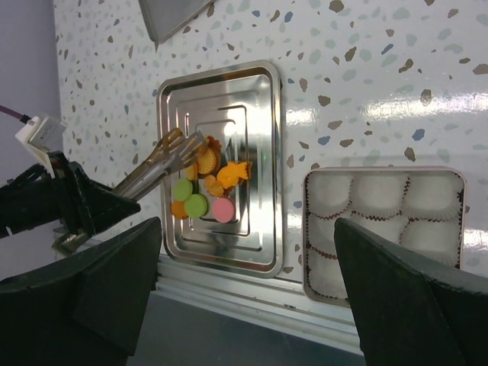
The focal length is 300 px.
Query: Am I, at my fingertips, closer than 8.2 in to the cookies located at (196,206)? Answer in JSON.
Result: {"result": false}
